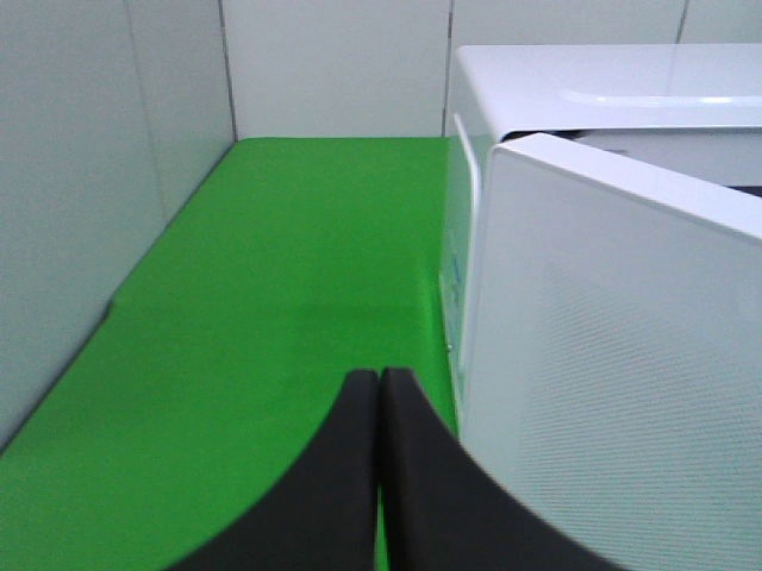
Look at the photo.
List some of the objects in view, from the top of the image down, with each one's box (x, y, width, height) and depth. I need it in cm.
white panel: [224, 0, 226, 138]; 96.5 cm
white panel: [127, 0, 105, 219]; 78.4 cm
white panel: [0, 0, 162, 445]; 55.4 cm
white cabinet: [441, 44, 321, 527]; 23.8 cm

